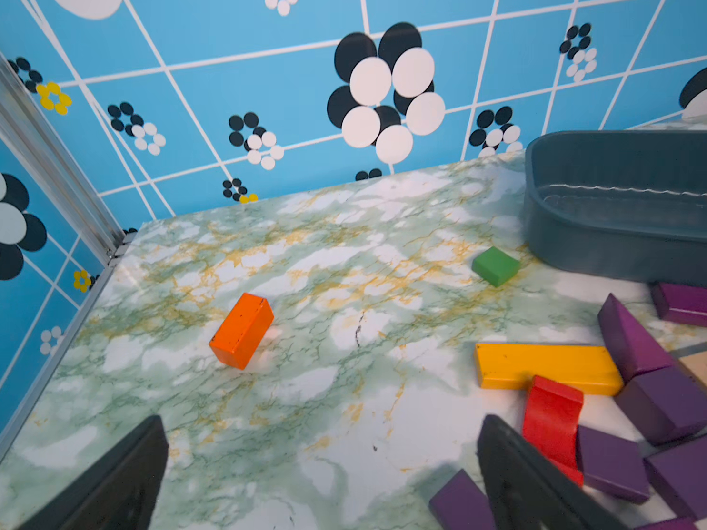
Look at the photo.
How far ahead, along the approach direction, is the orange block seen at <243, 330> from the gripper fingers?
That'd be 16.6 cm.
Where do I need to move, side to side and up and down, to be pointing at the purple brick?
Roughly 8.7 cm to the right and 12.7 cm down.
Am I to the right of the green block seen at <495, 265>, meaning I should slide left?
No.
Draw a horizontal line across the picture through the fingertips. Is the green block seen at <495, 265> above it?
Yes.
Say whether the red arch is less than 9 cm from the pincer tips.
No.
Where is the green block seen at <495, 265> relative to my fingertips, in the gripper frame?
Measured from the fingertips in the gripper's own frame, the green block seen at <495, 265> lies 17.6 cm to the right, 6.5 cm down and 21.0 cm forward.
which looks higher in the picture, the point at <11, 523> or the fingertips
In the picture, the fingertips appear higher than the point at <11, 523>.
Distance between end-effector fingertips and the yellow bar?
It's 22.6 cm.
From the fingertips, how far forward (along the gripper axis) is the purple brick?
About 4.3 cm along the axis.
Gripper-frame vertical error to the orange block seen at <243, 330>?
In the gripper frame, the vertical correction needed to align with the orange block seen at <243, 330> is 10.4 cm down.
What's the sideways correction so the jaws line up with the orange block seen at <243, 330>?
About 6.5 cm to the left.
